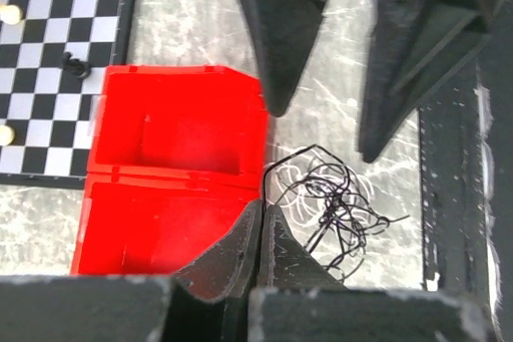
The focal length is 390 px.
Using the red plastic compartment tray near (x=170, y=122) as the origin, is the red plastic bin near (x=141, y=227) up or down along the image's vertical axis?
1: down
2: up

1

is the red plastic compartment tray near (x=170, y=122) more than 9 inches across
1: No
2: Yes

1

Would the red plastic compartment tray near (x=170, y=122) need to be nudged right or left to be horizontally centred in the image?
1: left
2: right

2

